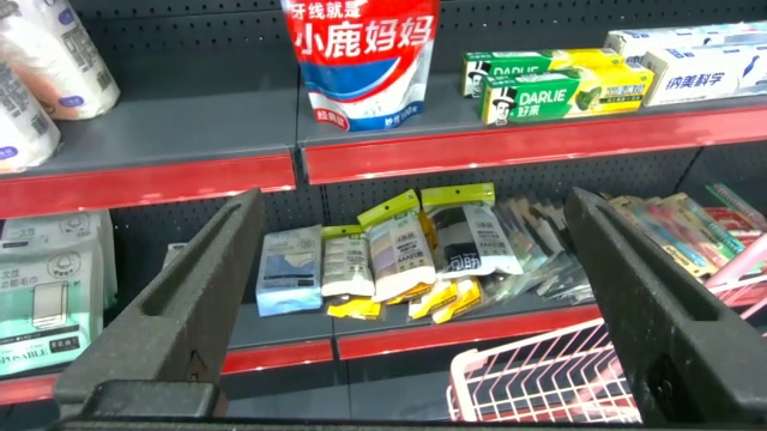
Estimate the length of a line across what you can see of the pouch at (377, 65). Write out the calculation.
Physical size ≈ 13.1 cm
Endpoints: (300, 65), (429, 65)
Size in pixels = 429 - 300 = 129 px
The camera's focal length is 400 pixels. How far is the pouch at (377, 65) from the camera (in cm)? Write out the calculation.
Depth = focal length * physical size / size in pixels = 400 * 13.1 / 129 = 40.6 cm
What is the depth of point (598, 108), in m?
0.442
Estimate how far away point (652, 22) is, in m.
0.762
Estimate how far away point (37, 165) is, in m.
0.396
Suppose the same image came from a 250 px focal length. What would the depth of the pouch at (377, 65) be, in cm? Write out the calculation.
Depth = focal length * physical size / size in pixels = 250 * 13.1 / 129 = 25.4 cm
